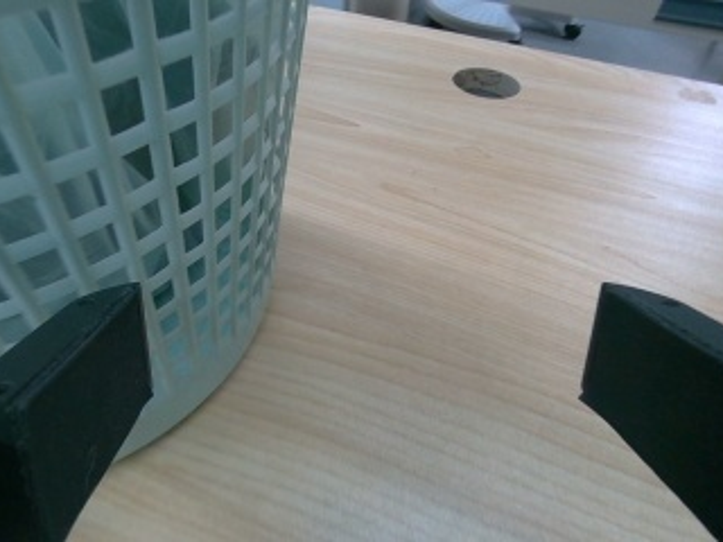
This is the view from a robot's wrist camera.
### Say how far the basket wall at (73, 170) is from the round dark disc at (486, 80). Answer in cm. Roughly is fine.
35

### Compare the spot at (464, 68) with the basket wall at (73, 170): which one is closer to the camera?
basket wall at (73, 170)

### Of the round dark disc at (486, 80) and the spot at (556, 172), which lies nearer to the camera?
spot at (556, 172)

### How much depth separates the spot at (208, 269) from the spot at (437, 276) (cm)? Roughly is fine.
10

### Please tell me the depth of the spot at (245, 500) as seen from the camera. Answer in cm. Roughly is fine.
15

